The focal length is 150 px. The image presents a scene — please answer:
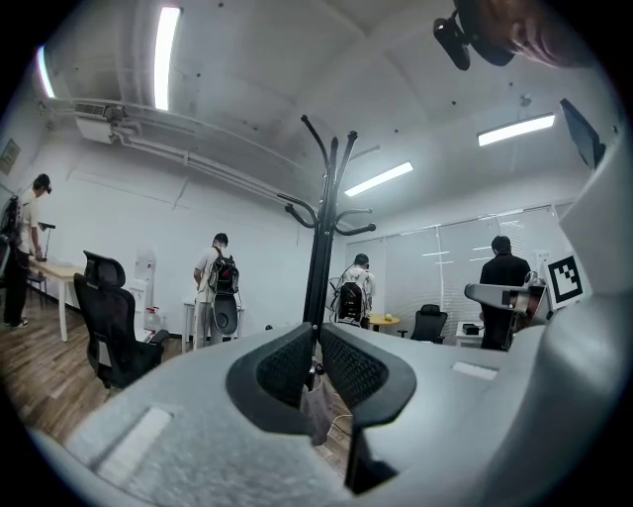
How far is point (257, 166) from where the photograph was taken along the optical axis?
2.643 m

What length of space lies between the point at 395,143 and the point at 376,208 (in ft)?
5.345

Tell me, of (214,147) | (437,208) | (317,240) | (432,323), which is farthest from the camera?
(437,208)

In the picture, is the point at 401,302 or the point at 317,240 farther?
the point at 401,302

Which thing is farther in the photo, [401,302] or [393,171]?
[401,302]

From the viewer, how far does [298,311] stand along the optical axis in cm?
319.5

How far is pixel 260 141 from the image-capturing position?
8.304 ft

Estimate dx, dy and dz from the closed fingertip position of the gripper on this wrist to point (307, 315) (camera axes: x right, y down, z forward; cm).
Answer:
(-3.2, 11.9, 27.4)

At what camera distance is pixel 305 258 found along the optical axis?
137.40 inches

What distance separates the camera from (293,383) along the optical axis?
0.255ft

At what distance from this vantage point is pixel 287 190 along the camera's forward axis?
3.057 meters

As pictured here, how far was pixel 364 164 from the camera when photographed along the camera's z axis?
2.973 metres

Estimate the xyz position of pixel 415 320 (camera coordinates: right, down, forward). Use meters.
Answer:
(1.701, 1.171, 2.138)

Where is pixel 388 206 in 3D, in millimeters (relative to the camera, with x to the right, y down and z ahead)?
(1758, -1106, 3352)

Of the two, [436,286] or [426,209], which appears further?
[426,209]

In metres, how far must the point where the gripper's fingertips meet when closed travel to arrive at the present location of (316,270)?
0.291

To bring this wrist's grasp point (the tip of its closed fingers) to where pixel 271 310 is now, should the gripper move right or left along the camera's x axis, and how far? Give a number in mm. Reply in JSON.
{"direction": "left", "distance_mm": 902}

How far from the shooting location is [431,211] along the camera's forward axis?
2542 mm

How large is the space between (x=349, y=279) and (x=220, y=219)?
243.7 cm

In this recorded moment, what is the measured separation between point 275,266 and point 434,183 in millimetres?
3849

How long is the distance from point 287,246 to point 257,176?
156.3cm

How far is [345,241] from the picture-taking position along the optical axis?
13.537 ft

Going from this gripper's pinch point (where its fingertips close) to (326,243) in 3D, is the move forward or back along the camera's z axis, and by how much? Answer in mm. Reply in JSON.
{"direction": "forward", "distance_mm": 301}

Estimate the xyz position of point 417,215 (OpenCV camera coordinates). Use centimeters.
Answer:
(214.8, -76.9, 275.1)

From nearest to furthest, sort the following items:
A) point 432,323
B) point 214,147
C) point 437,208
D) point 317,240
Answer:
point 317,240 < point 432,323 < point 214,147 < point 437,208

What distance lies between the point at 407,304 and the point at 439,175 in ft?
8.922

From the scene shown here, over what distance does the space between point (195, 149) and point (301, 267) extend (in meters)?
3.189
